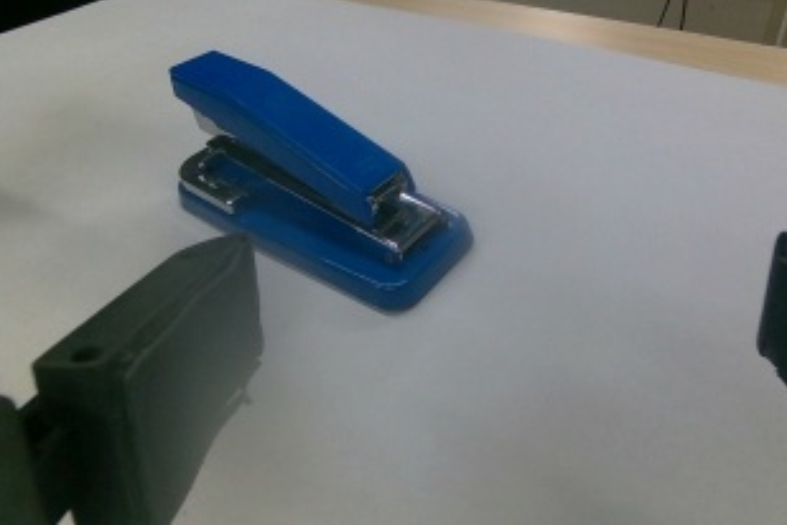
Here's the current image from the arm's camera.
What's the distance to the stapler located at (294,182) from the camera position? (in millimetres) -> Around 213 mm.
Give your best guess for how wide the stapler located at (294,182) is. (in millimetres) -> Around 58 mm.
